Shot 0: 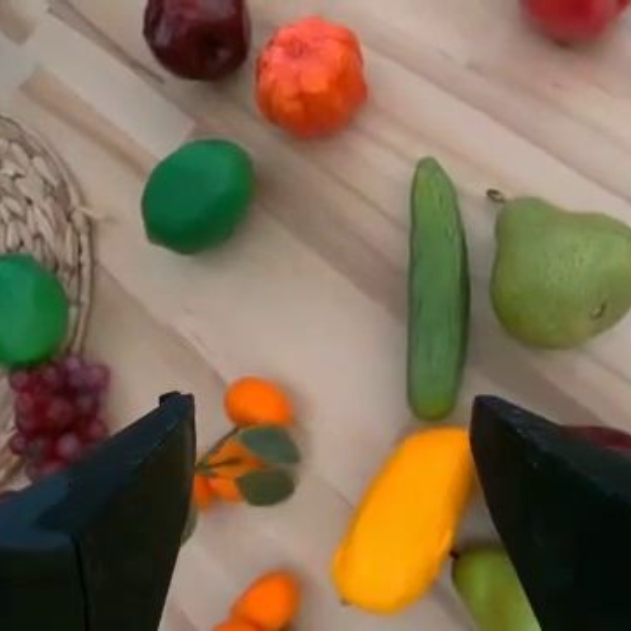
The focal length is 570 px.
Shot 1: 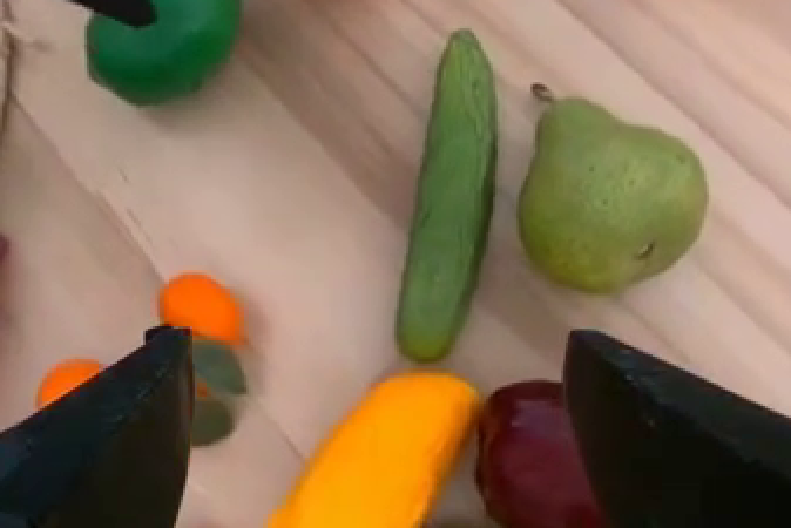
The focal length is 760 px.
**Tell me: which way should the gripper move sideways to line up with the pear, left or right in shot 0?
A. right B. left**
A

